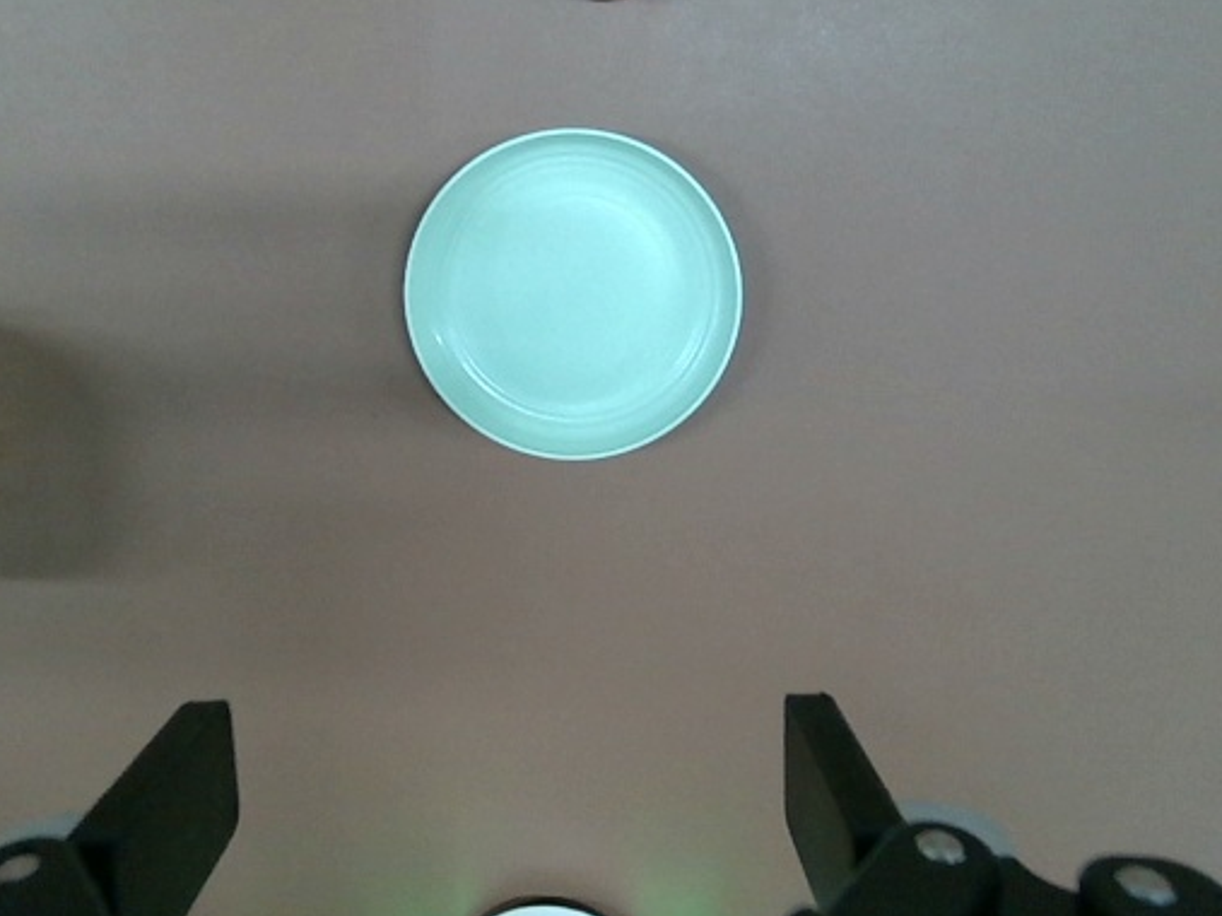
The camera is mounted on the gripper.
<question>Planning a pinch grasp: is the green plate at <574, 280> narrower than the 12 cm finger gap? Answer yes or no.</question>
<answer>no</answer>
